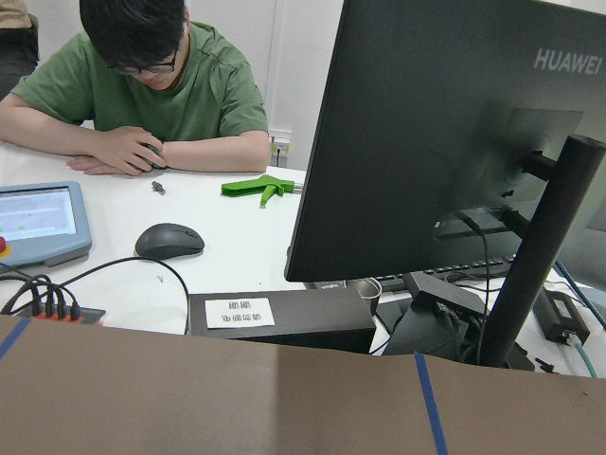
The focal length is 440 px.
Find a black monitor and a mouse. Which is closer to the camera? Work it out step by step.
Black monitor: pixel (455, 99), depth ≈ 41.9 cm
Mouse: pixel (165, 241), depth ≈ 70.8 cm
Comparison: 41.9 < 70.8
Closer to the camera: black monitor
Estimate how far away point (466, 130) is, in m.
0.446
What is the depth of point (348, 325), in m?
0.544
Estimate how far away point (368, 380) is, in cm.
43.0
